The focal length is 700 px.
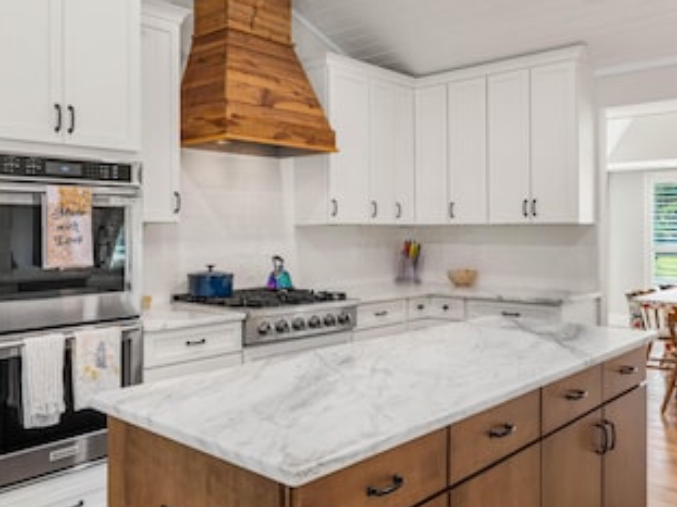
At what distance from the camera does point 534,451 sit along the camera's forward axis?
2.15 m

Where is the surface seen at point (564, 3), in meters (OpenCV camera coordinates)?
(1.35, -1.52, 4.37)

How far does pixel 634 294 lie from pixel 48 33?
18.5 ft

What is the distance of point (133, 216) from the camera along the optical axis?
3152mm

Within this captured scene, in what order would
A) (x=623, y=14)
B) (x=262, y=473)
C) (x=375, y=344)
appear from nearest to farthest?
(x=262, y=473), (x=375, y=344), (x=623, y=14)

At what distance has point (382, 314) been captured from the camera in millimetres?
4802

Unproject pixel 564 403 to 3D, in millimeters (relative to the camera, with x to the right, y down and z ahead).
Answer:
(707, 476, 2335)

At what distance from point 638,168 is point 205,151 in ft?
22.4

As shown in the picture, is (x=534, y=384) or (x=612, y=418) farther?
(x=612, y=418)

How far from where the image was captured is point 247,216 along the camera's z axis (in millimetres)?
4586

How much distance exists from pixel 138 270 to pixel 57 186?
58 centimetres

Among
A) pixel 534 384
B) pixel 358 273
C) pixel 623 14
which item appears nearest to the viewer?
pixel 534 384

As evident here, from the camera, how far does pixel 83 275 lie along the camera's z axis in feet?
9.65

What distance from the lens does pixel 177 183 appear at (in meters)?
3.79

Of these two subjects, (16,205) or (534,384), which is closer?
(534,384)

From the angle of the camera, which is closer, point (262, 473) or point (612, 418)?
point (262, 473)

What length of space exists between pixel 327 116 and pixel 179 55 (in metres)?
1.17

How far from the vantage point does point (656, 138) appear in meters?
8.81

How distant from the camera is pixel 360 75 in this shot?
4.94 metres

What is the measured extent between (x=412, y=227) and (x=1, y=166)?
12.6 ft

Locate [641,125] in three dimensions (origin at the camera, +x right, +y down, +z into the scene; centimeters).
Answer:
(362, -158, 893)

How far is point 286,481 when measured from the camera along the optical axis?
1.28 meters

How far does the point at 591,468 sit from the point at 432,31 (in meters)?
3.29
